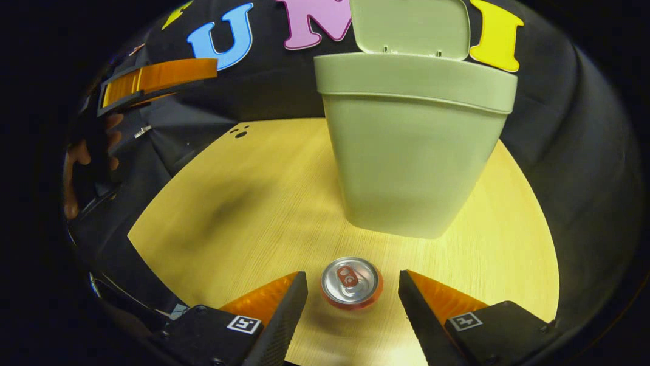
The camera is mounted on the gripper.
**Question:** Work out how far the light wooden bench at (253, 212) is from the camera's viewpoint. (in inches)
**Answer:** Around 15.1 inches

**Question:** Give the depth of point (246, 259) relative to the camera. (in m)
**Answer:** Around 0.297 metres

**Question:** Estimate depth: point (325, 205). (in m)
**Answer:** Around 0.363 metres

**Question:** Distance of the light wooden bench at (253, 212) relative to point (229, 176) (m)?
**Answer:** Around 0.202 metres

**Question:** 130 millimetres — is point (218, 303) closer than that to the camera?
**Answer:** No

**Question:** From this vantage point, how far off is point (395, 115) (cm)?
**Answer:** Around 15.0 centimetres

